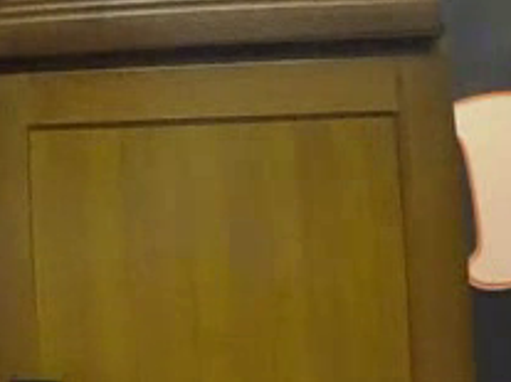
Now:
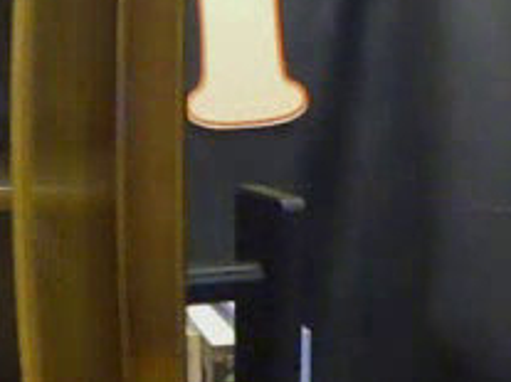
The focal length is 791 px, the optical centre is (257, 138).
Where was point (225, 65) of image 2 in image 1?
[499, 229]
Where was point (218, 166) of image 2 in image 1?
[501, 324]
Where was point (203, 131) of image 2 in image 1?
[484, 293]
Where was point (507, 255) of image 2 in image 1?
out of view
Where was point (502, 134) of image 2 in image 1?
out of view
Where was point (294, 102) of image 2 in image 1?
out of view
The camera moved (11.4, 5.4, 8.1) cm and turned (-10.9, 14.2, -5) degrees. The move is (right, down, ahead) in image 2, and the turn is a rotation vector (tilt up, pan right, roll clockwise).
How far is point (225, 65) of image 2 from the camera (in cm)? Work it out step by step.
Same point in image 1: (499, 229)
Lens distortion: too large to triangulate
Estimated depth ≈ 112.5 cm
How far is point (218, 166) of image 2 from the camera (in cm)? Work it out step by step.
Same point in image 1: (501, 324)
Lens distortion: too large to triangulate
Estimated depth ≈ 113.2 cm
